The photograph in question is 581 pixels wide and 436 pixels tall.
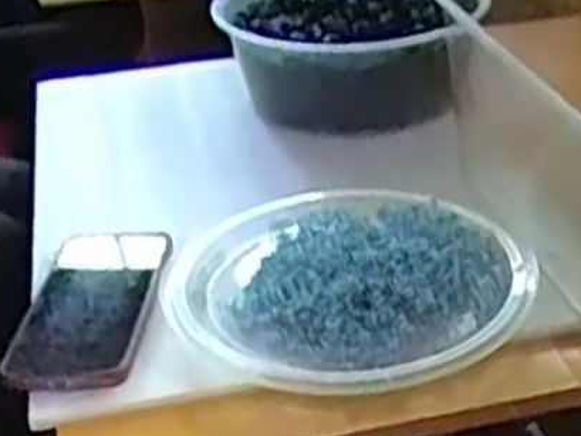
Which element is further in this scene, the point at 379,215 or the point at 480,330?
the point at 379,215

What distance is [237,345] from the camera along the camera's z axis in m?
0.700

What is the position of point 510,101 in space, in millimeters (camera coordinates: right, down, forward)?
(176, -93, 899)

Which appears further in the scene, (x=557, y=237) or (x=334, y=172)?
(x=334, y=172)

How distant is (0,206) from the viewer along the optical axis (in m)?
0.968

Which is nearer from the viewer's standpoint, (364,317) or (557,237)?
(364,317)

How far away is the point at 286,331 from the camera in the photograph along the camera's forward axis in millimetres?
688

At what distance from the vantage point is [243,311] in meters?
0.728

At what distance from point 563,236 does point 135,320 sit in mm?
296

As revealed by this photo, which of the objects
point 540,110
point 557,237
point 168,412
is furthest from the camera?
point 540,110

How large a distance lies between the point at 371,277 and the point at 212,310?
0.104 meters

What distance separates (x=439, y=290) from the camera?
719 millimetres

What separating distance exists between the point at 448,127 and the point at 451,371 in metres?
0.316

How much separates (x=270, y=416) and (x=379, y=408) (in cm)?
6.3

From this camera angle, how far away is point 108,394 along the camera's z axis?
679 millimetres

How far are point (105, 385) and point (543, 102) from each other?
42.7cm

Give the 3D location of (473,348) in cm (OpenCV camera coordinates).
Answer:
(10.9, 7.8, 67.3)

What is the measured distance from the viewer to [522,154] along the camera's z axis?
3.037ft

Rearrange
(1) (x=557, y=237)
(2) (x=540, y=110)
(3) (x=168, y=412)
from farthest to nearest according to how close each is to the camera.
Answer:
(2) (x=540, y=110), (1) (x=557, y=237), (3) (x=168, y=412)

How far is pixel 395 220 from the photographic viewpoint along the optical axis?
2.581 feet

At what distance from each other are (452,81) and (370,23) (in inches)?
4.32

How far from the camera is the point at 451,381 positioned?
0.677 m

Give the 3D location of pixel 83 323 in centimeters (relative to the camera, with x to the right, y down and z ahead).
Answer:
(-13.0, 6.6, 72.6)
